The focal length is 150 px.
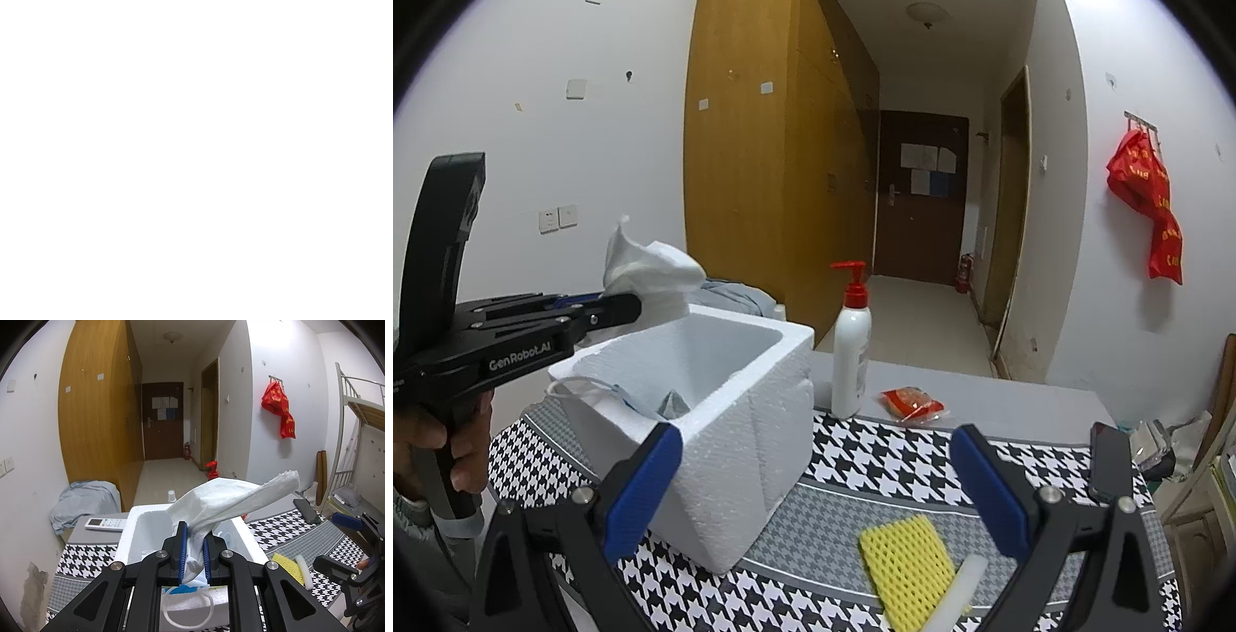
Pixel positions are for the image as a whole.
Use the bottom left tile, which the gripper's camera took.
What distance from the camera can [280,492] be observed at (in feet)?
0.266

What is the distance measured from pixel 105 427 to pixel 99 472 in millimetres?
427

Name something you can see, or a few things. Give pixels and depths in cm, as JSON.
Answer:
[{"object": "crumpled white tissue", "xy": [231, 500], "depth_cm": 9.6}, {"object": "remote control", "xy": [106, 524], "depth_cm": 39.5}, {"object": "white foam box", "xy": [250, 543], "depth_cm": 16.4}]

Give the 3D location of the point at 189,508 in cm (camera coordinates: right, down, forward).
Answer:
(-0.4, 1.8, 12.4)

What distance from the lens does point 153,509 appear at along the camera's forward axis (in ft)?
0.771

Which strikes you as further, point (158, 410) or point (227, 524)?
point (158, 410)

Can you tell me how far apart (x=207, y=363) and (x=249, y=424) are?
171.4cm

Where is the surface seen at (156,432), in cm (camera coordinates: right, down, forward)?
(-94.6, -137.7, 345.6)

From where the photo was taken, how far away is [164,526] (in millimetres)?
245

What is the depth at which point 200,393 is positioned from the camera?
2.419 m

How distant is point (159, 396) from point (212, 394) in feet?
4.942

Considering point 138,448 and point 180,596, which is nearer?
point 180,596

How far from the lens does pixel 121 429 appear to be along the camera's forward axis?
142.7cm

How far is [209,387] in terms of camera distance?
7.341 ft

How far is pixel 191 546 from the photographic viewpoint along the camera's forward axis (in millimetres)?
104

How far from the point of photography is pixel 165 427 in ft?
11.336

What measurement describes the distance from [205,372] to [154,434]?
78.96 inches
